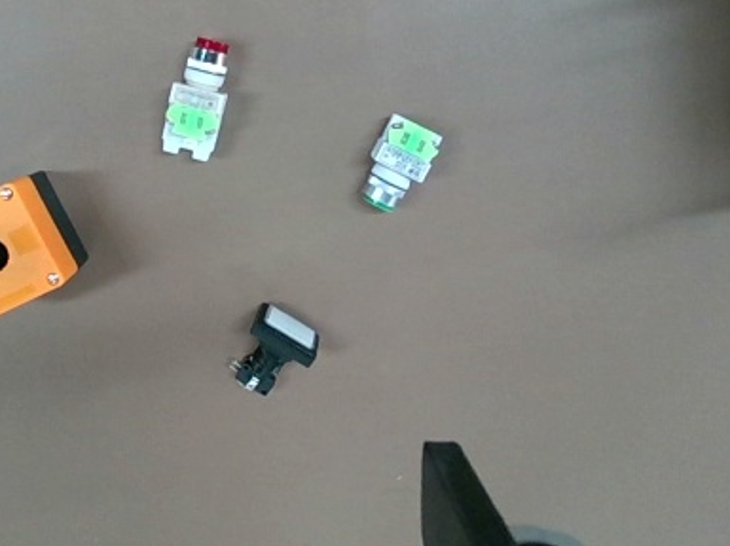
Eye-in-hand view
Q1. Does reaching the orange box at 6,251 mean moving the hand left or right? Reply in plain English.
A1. Left for the orange box at 6,251.

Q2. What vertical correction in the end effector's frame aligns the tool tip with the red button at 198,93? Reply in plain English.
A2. It's 94 mm up in the gripper's frame.

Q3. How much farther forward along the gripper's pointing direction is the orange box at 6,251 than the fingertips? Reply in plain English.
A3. Looks like 332 mm.

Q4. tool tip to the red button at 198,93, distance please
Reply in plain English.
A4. It measures 362 mm.

